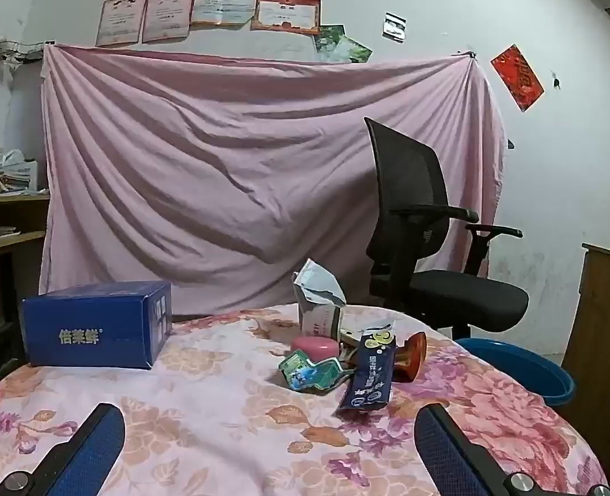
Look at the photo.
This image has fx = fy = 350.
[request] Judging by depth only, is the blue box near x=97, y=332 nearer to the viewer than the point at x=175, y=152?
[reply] Yes.
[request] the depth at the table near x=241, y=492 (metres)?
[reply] 0.161 m or so.
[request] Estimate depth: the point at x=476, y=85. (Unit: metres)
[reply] Close to 1.376 m.
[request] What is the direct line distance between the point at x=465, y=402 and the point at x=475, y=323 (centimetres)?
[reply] Somewhere around 52.8 cm.
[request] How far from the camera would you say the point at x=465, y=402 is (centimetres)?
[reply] I'd say 28.0 cm.
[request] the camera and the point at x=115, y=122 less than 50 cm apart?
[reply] No.
